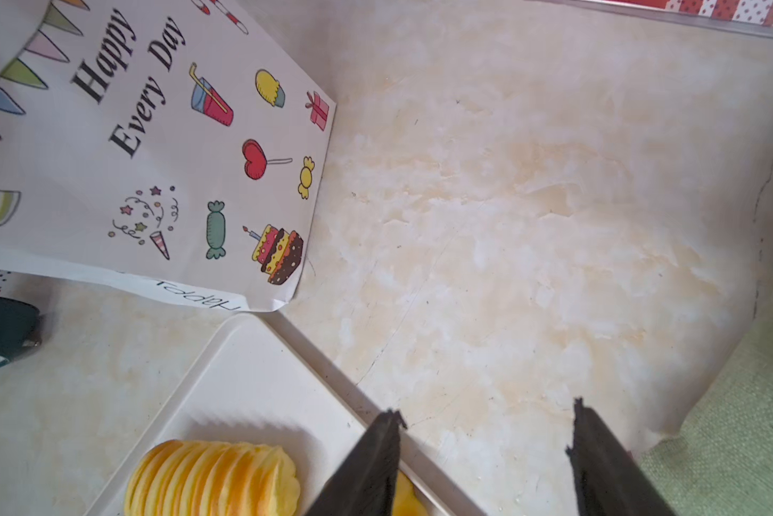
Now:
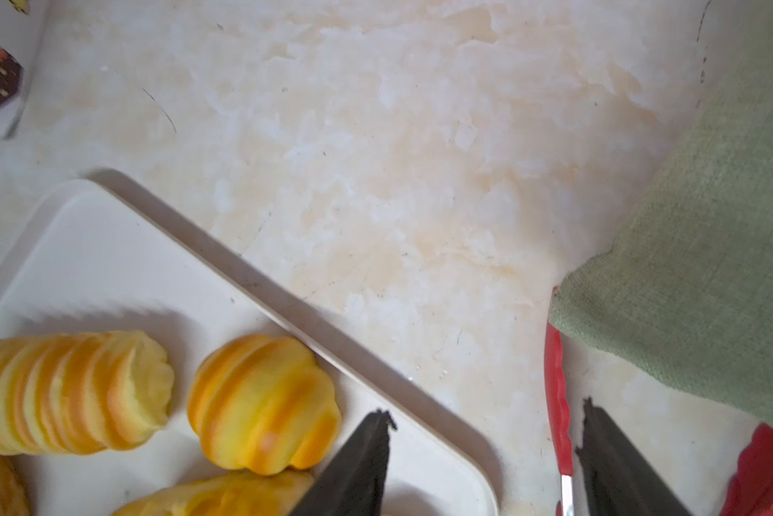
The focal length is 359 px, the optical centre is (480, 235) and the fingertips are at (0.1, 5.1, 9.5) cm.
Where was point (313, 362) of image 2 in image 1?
[413, 493]
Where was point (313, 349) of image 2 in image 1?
[410, 479]
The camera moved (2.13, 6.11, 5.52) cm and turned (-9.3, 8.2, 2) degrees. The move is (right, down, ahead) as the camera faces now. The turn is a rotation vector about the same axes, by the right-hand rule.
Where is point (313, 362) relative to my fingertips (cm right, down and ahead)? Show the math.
Match in image 1: (413, 493)
Lens distortion: small
Corrected for the turn = (413, 493) rotated by (9.3, -8.2, -2) degrees = (375, 423)
Disparity in x = 375 - 313 = 62 px
Pixels from centre = 375 - 480 = -105 px
Depth = (focal length · move right - pixels from centre · move ahead) / disparity = (359 · 2.13 - (-105) · 5.52) / 62 = (764.67 - (-579.6)) / 62 = 1344.27 / 62 = 21.7 cm
Right of the camera ≈ -10.1 cm
Down from the camera ≈ 7.1 cm
From the fingertips = (right, down, depth) - fingertips = (-10.1, 7.1, 21.7) - (0.1, 5.1, 9.5) = (-10.2, 2.0, 12.2) cm
Between the fingers? no
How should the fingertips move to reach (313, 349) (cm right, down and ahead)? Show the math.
Match in image 1: (410, 479)
Lens distortion: small, but non-square pixels can throw off triangulation
Depth by eye ≈ 22.7 cm
Right of the camera ≈ -10.6 cm
Down from the camera ≈ 6.7 cm
From the fingertips = (right, down, depth) - fingertips = (-10.6, 6.7, 22.7) - (0.1, 5.1, 9.5) = (-10.7, 1.6, 13.2) cm
Between the fingers? no
